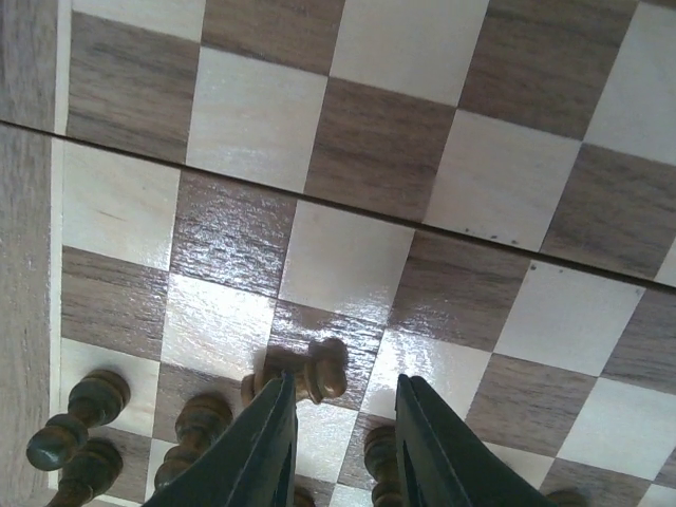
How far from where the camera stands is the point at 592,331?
110 millimetres

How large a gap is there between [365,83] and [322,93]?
0.40 inches

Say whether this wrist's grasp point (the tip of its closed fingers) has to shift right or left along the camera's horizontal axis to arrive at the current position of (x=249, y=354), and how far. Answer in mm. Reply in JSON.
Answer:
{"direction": "left", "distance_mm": 27}

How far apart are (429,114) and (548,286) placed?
0.178 ft

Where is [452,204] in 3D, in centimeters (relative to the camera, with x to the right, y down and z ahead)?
(2.9, -1.2, 10.2)

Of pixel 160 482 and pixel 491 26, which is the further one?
pixel 160 482

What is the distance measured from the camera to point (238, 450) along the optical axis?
0.060m

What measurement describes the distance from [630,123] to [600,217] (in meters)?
0.022

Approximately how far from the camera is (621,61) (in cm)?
9.0

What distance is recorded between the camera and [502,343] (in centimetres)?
11.3

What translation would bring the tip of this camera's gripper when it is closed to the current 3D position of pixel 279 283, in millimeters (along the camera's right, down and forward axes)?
(-17, -25, 16)

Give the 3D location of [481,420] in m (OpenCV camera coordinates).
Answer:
(0.044, 0.049, 0.121)

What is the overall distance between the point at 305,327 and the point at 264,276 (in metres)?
0.019

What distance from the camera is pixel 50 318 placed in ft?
0.397

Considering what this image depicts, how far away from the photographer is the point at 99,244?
0.112m

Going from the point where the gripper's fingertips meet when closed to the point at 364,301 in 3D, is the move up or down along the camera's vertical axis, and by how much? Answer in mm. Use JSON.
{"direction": "up", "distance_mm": 21}

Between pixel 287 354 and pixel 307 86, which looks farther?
pixel 287 354

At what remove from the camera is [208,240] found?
0.109 m

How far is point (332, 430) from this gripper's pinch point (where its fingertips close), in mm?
37

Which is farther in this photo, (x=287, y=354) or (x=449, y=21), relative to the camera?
(x=287, y=354)

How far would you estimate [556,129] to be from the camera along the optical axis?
9.5 cm

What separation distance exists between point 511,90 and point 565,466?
11.1 cm

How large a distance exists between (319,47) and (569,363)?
105mm

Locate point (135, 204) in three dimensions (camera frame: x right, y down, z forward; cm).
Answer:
(-5.2, -1.3, 10.8)

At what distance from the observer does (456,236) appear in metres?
0.105
